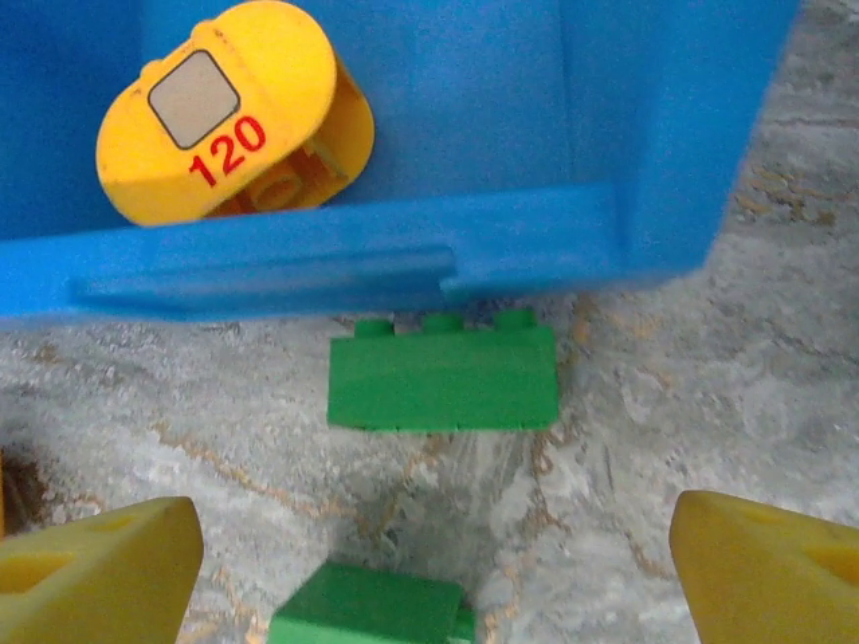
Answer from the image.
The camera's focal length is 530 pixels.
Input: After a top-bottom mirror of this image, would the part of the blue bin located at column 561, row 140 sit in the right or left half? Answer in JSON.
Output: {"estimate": "right"}
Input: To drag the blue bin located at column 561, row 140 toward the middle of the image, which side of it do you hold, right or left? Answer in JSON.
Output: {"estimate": "left"}
